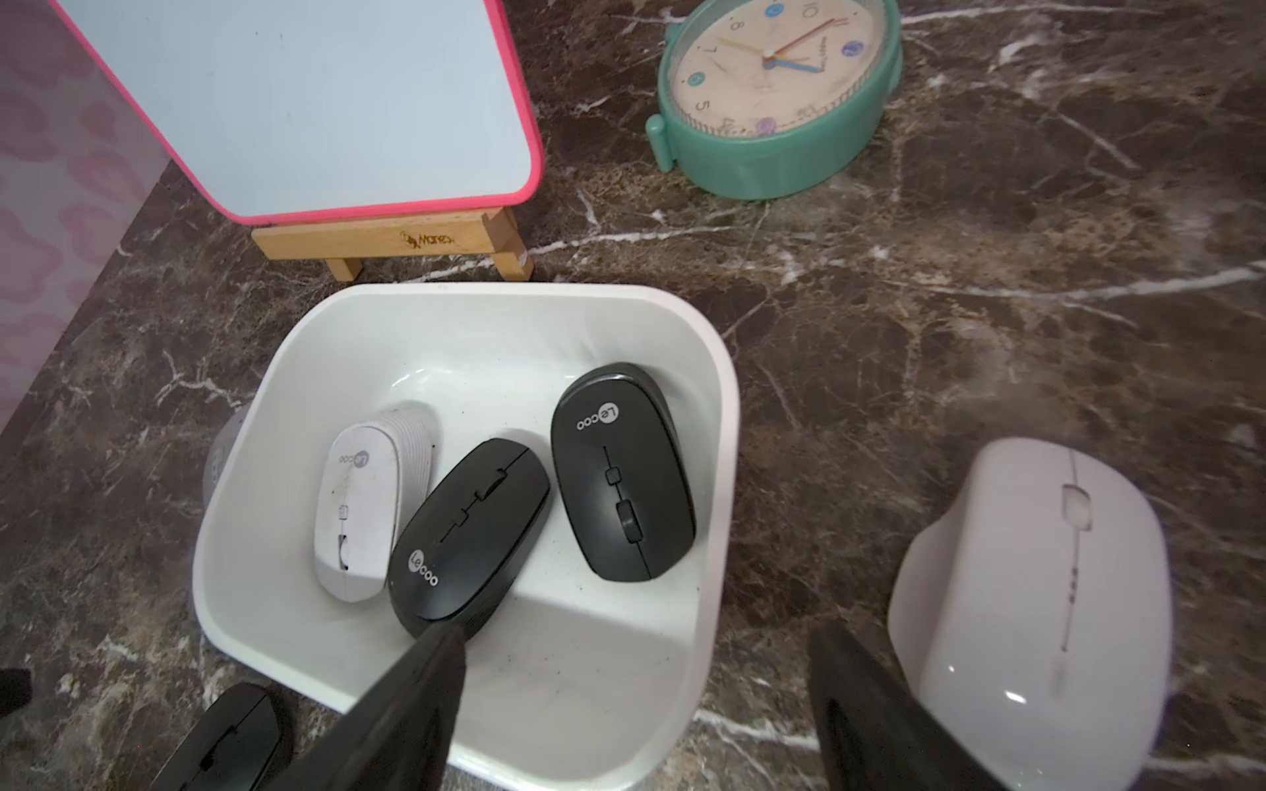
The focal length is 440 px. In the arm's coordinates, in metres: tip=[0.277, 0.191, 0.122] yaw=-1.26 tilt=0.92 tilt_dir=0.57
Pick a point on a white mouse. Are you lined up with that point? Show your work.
White mouse: pixel (376, 476)
Going straight down, the gripper lands at: (710, 630)
Error right in the picture ≈ -0.168 m
Error up in the picture ≈ 0.066 m
Picture right, in the arm's axes = (cos(yaw), sin(yaw)) = (cos(-1.26), sin(-1.26)) = (0.306, -0.952)
Picture up, in the arm's axes = (-sin(yaw), cos(yaw)) = (0.952, 0.306)
Move = error right * picture right + error up * picture up = -0.168 * (0.306, -0.952) + 0.066 * (0.952, 0.306) = (0.011, 0.180) m
Goal = tip + move = (0.277, 0.191) + (0.011, 0.180) = (0.288, 0.371) m
Length of the move = sqrt(0.011^2 + 0.180^2) = 0.180 m
Lined up (within 0.02 m)? 0.180 >= 0.02, so no
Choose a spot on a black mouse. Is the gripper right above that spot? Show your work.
Black mouse: pixel (613, 432)
Going straight down, the gripper lands at: (710, 630)
Error right in the picture ≈ -0.034 m
Error up in the picture ≈ 0.075 m
Picture right, in the arm's axes = (cos(yaw), sin(yaw)) = (cos(-1.26), sin(-1.26)) = (0.306, -0.952)
Picture up, in the arm's axes = (-sin(yaw), cos(yaw)) = (0.952, 0.306)
Move = error right * picture right + error up * picture up = -0.034 * (0.306, -0.952) + 0.075 * (0.952, 0.306) = (0.061, 0.055) m
Goal = tip + move = (0.277, 0.191) + (0.061, 0.055) = (0.338, 0.246) m
Length of the move = sqrt(0.061^2 + 0.055^2) = 0.082 m
Lined up (within 0.02 m)? 0.082 >= 0.02, so no
